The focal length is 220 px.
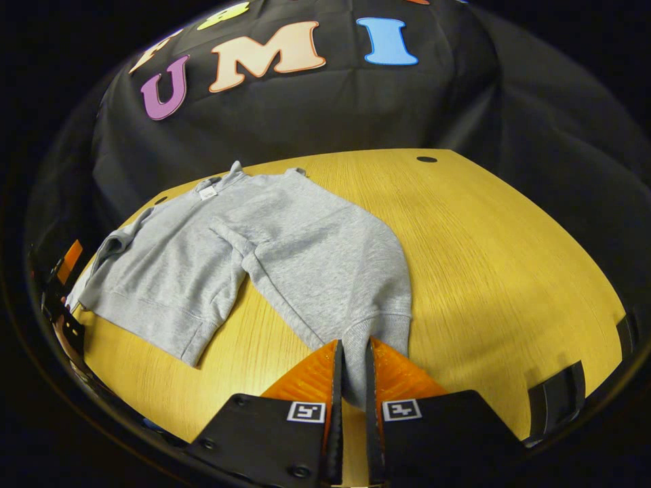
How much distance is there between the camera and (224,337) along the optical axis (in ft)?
0.583

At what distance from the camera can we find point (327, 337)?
164 mm

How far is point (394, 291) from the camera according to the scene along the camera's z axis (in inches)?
7.11

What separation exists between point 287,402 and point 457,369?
0.444 feet

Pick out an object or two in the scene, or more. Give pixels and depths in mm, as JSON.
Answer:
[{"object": "yellow table", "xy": [495, 237], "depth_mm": 226}, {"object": "grey sweatshirt", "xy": [203, 251], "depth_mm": 281}]

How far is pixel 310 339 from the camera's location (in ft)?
0.536

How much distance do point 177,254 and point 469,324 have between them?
0.386 metres

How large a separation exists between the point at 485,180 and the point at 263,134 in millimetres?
670

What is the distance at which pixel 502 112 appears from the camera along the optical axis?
0.443 m

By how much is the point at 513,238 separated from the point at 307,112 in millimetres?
661

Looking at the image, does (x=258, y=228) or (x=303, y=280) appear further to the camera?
(x=258, y=228)

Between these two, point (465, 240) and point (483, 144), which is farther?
point (483, 144)

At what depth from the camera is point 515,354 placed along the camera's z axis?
0.352ft

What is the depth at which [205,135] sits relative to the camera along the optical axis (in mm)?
607

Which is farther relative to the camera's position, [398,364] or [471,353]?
[471,353]

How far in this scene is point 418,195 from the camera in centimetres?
34.2

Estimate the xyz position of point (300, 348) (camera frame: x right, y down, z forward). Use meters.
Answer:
(-0.023, 0.098, 0.163)

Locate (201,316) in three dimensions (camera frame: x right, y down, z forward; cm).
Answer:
(-13.4, 8.4, 19.1)
